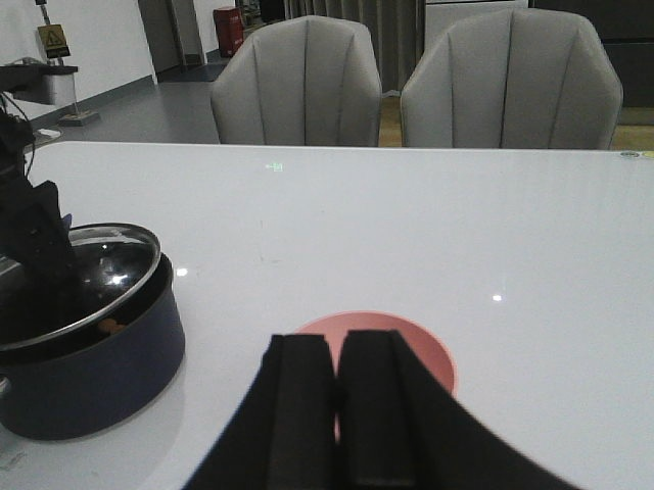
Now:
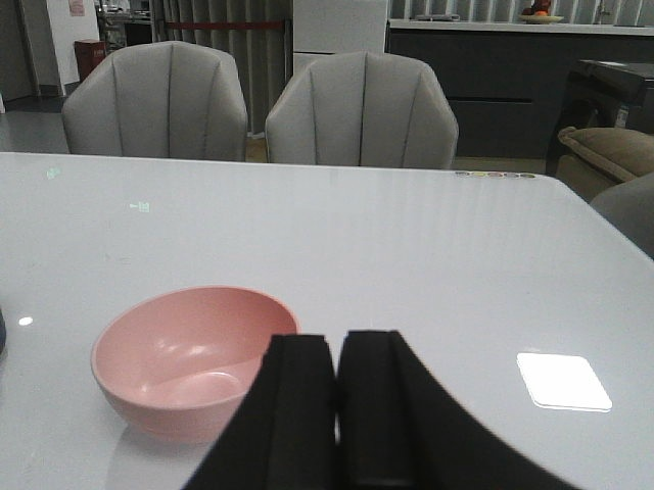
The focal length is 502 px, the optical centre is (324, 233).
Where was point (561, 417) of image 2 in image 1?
out of view
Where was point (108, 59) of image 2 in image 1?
[249, 40]
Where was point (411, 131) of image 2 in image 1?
[563, 97]
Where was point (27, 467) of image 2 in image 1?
hidden
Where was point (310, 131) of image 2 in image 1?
[447, 102]
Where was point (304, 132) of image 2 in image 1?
[440, 104]
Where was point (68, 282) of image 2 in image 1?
[231, 284]
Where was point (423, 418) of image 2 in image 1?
on the gripper
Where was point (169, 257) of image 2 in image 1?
[315, 260]
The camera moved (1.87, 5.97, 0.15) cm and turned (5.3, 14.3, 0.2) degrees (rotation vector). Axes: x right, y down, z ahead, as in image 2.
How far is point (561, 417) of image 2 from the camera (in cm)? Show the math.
Match in image 1: out of view, so can't triangulate
Depth ≈ 36.2 cm
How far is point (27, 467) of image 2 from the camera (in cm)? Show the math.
Match in image 1: hidden, so can't triangulate
Depth ≈ 31.0 cm
